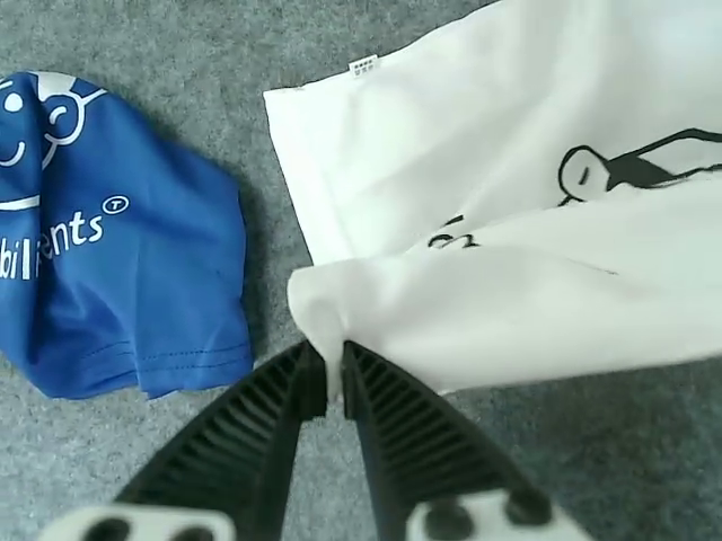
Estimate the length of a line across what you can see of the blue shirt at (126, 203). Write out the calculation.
True size ≈ 14.7 cm
Edges: (126, 103), (126, 387)
Size in the image = 387 - 103 = 284 px
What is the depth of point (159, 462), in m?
0.088
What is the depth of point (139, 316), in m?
0.233
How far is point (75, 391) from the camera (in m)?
0.269
